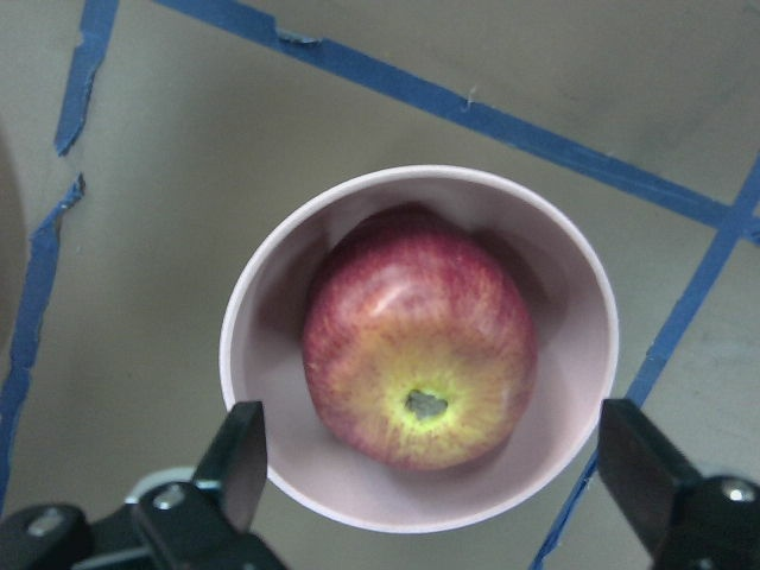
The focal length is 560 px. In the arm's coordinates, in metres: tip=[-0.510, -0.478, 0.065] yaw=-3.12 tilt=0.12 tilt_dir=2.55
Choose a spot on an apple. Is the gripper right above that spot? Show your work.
Apple: at (418, 339)
Going straight down, the gripper lands at: (429, 417)
Error right in the image ≈ -0.004 m
Error up in the image ≈ 0.027 m
Image right, in the arm's axes = (cos(yaw), sin(yaw)) = (cos(-3.12), sin(-3.12)) = (-1.000, -0.022)
Image up, in the arm's axes = (-sin(yaw), cos(yaw)) = (0.022, -1.000)
Move = error right × image right + error up × image up = -0.004 × (-1.000, -0.022) + 0.027 × (0.022, -1.000) = (0.005, -0.027) m
New position = tip + move = (-0.510, -0.478) + (0.005, -0.027) = (-0.505, -0.505) m
Length of the move = √(0.005² + (-0.027)²) = 0.027 m
Lined up (within 0.02 m)? 0.027 ≥ 0.02, so no
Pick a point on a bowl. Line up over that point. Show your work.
Bowl: at (555, 267)
Going straight down, the gripper lands at: (429, 417)
Error right in the image ≈ 0.046 m
Error up in the image ≈ 0.035 m
Image right, in the arm's axes = (cos(yaw), sin(yaw)) = (cos(-3.12), sin(-3.12)) = (-1.000, -0.022)
Image up, in the arm's axes = (-sin(yaw), cos(yaw)) = (0.022, -1.000)
Move = error right × image right + error up × image up = 0.046 × (-1.000, -0.022) + 0.035 × (0.022, -1.000) = (-0.045, -0.036) m
New position = tip + move = (-0.510, -0.478) + (-0.045, -0.036) = (-0.555, -0.514) m
Length of the move = √((-0.045)² + (-0.036)²) = 0.058 m
Lined up already (within 0.02 m)? 0.058 ≥ 0.02, so no
